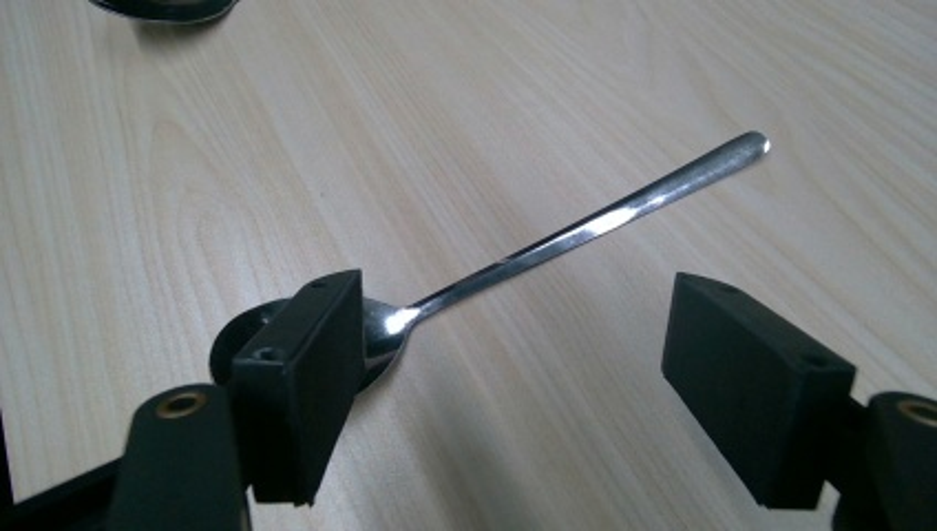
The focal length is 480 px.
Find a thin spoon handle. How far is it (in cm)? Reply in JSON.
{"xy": [743, 149], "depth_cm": 16.4}
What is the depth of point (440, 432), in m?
0.131
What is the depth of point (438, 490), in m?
0.125
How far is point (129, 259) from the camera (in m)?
0.159
